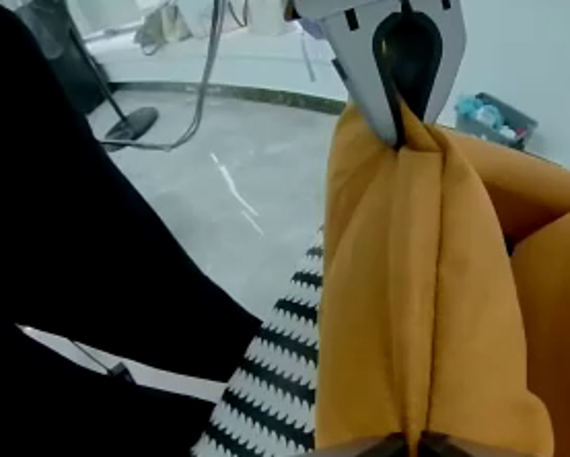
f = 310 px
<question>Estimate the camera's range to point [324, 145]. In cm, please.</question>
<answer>It's about 130.9 cm away.</answer>
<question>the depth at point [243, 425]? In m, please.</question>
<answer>About 0.511 m.</answer>
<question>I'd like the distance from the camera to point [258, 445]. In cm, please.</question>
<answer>I'd say 48.3 cm.</answer>
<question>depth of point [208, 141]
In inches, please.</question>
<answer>Its depth is about 60.6 in.</answer>
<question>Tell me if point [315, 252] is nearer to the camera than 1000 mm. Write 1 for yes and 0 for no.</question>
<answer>1</answer>
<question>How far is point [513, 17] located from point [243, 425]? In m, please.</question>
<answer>~1.207 m</answer>
